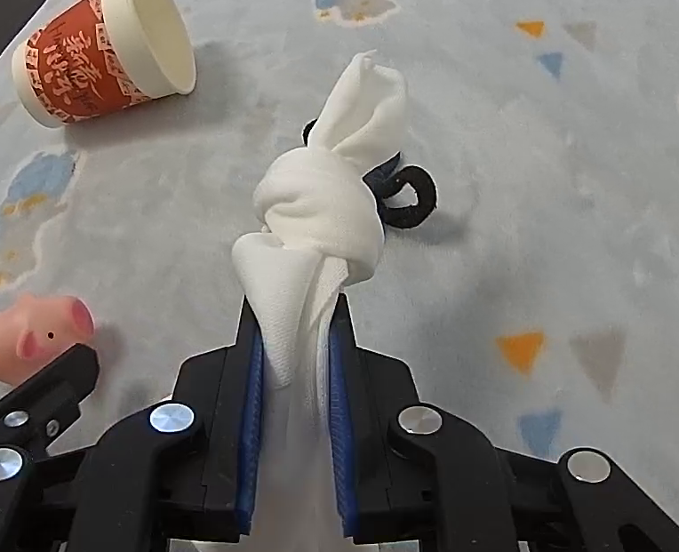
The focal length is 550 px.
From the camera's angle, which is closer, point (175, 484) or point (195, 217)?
point (175, 484)

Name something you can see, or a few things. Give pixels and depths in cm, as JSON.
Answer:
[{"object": "pale blue patterned carpet", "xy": [601, 133], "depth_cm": 21.1}, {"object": "knotted white tissue wad", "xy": [320, 205], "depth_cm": 12.9}]

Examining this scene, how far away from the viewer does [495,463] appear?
74 mm

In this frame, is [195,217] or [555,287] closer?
[555,287]

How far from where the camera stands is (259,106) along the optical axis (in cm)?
25.1

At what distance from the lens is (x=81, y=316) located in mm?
183

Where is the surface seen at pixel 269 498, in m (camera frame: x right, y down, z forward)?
(-0.014, 0.050, 0.115)

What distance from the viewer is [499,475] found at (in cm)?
7.2

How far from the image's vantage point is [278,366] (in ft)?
0.39

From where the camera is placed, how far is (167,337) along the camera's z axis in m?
0.20

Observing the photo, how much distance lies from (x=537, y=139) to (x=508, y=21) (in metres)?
0.09

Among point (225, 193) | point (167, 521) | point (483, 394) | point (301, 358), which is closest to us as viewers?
point (167, 521)

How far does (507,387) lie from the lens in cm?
16.9

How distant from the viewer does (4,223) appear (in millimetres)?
239

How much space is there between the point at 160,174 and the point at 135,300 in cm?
6.5

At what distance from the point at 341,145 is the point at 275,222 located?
26mm

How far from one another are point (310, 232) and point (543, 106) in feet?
0.50

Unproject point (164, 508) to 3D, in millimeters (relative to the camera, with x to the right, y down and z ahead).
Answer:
(-23, 34, 69)
